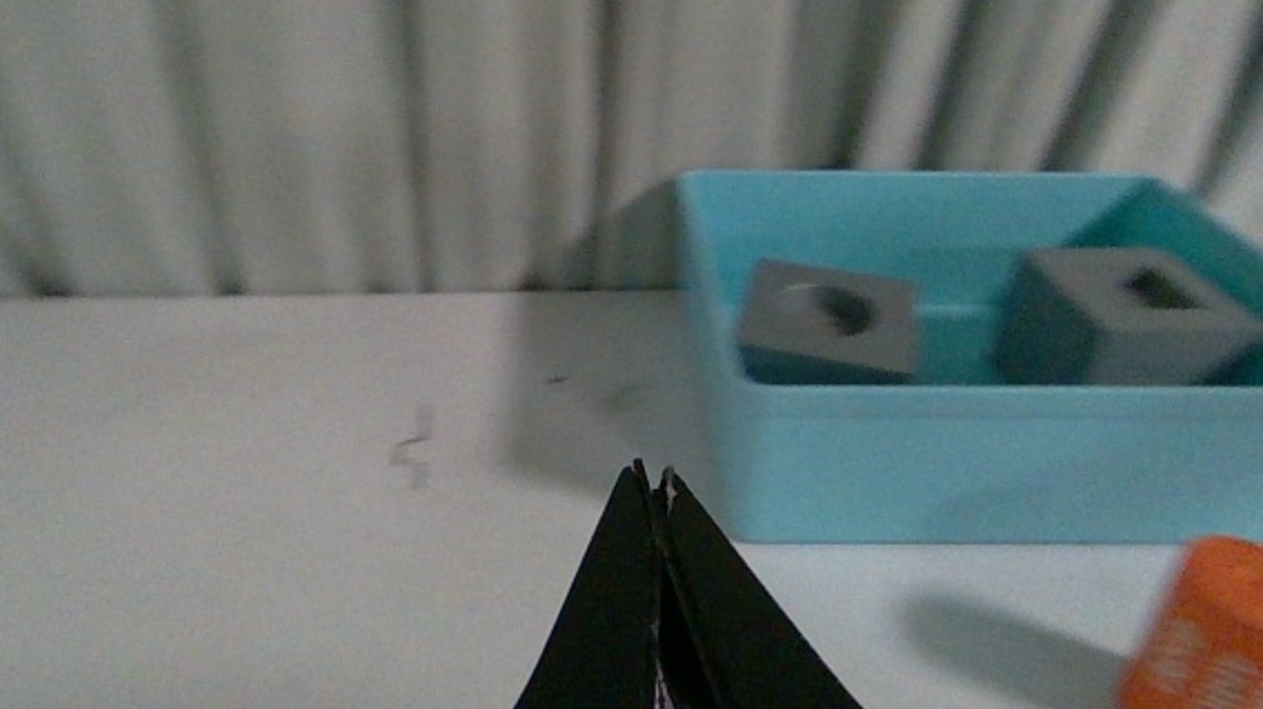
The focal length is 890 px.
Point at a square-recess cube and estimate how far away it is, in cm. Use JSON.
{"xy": [814, 325], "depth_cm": 47.3}
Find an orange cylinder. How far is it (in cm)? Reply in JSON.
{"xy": [1190, 692], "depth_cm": 32.7}
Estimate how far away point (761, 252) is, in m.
0.60
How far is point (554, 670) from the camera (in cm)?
6.9
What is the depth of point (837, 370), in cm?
43.5
